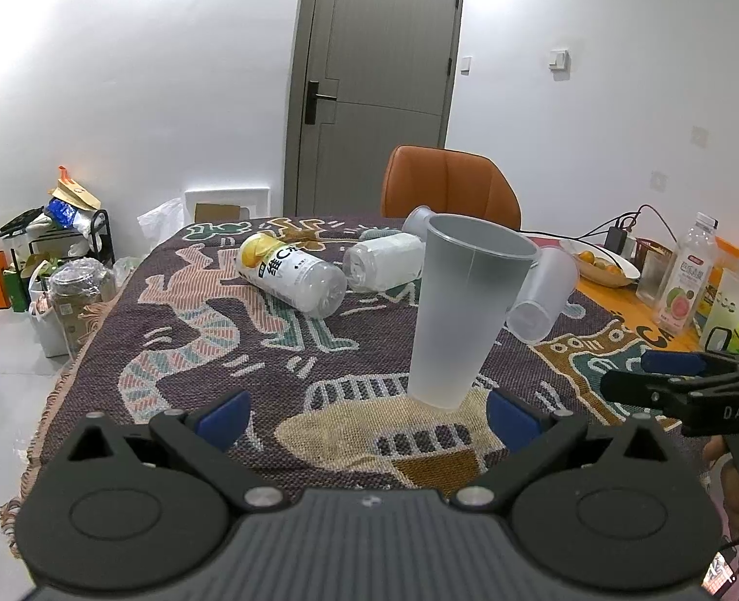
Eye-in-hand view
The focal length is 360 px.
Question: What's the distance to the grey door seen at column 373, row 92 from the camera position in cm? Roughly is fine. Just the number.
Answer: 165

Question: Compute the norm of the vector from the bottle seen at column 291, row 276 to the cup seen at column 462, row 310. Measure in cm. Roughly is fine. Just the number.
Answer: 20

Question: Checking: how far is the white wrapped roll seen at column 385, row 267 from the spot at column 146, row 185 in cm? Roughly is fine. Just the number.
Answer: 170

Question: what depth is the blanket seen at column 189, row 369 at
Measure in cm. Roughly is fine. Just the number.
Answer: 29

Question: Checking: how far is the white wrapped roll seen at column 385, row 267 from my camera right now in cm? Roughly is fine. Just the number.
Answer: 43

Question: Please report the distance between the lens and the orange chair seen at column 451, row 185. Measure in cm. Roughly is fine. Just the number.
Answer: 104

